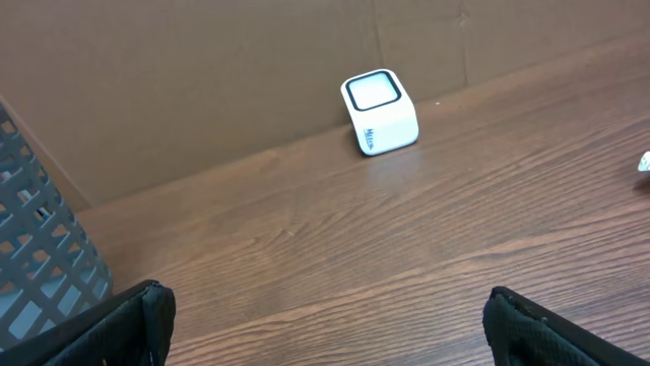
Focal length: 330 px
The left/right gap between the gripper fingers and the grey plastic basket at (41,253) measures 9.2 inches to the left.
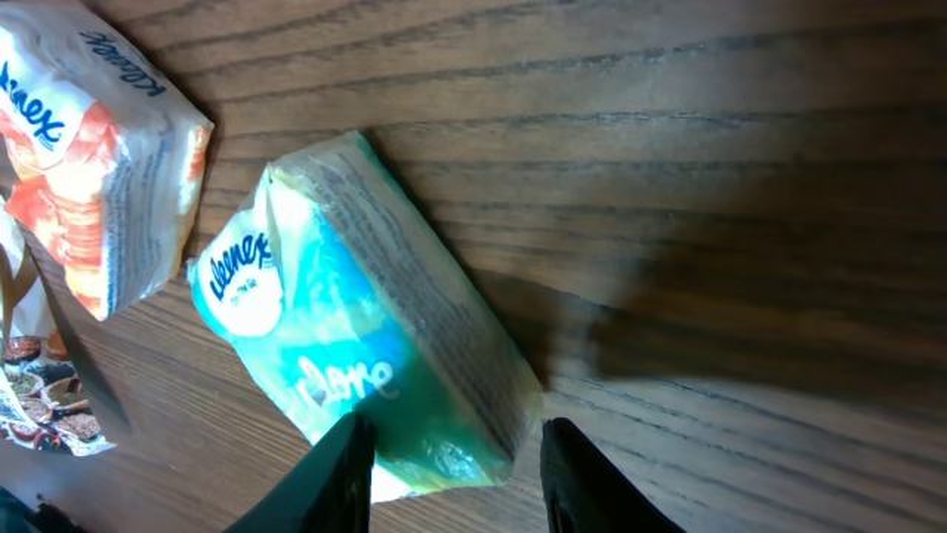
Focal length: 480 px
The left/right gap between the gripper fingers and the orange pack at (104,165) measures 3.3 inches to the left.
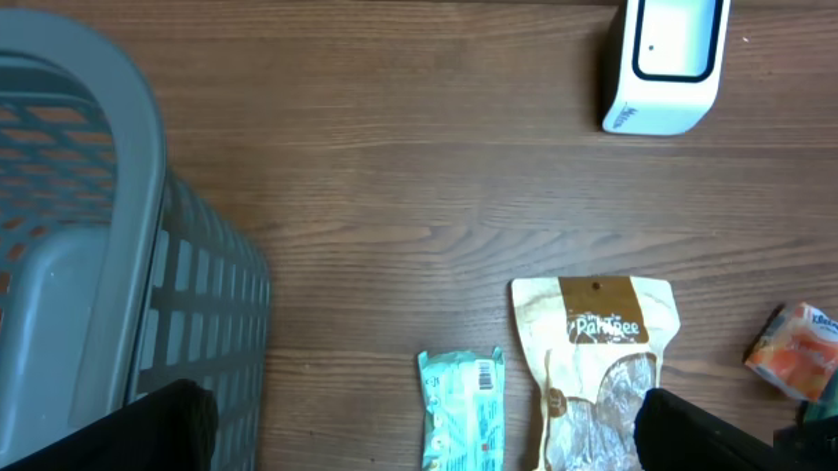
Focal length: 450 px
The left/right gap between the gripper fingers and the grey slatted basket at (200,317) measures 4.8 inches to the left.
